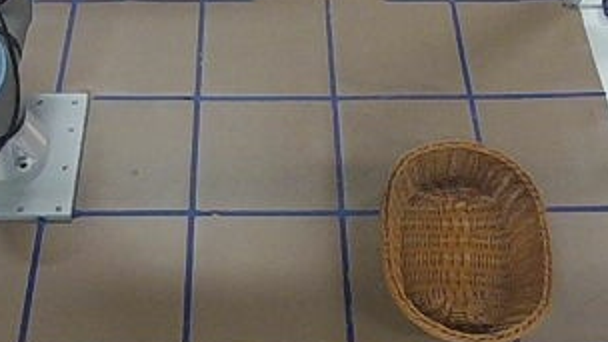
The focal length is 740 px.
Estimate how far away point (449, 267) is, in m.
1.112
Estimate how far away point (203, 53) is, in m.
1.355
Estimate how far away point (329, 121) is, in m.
1.279
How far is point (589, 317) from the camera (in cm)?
108.5
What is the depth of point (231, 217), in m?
1.181
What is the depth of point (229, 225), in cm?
117.4
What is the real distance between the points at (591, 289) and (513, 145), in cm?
28.1
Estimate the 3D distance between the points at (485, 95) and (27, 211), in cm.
80.5
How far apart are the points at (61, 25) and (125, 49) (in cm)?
14.3
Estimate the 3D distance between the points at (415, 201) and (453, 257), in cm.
11.3
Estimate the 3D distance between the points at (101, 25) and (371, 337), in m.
0.786
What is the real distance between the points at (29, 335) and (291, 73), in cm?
64.5
